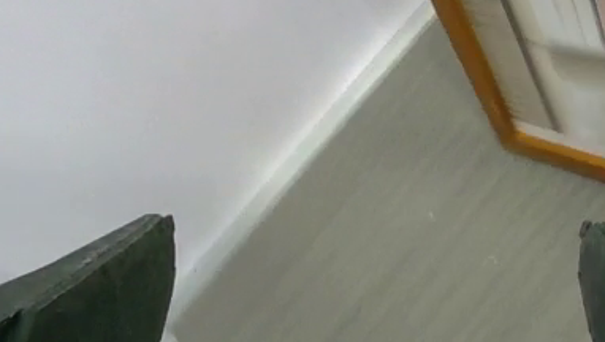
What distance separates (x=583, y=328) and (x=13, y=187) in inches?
18.34

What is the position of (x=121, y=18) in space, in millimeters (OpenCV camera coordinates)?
(-142, -122, 559)

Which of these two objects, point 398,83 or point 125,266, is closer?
point 125,266

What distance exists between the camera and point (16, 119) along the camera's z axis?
0.566 m

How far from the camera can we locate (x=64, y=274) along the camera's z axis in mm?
112

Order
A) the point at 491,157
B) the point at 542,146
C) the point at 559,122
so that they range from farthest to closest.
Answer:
the point at 491,157 → the point at 542,146 → the point at 559,122

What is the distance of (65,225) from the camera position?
641mm

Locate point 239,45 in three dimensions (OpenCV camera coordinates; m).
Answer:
(-0.054, -0.113, 0.619)

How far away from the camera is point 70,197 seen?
0.627m

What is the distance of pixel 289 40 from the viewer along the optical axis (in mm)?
640

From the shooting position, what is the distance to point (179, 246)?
713 mm

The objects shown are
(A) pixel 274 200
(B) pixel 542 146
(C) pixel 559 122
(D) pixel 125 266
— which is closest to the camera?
(D) pixel 125 266

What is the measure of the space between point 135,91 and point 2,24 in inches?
4.55

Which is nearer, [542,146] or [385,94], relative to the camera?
[542,146]

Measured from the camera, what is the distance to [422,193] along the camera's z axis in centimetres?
60.3

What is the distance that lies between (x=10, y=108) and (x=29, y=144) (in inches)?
1.44

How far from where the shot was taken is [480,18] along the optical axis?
38.8cm

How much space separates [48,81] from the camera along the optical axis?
561 mm

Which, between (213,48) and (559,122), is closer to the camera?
(559,122)

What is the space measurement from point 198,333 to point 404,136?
286mm

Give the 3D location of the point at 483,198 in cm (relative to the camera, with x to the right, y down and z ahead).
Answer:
(15.3, 2.3, 56.2)

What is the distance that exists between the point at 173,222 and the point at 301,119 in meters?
0.162

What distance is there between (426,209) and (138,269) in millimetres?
482
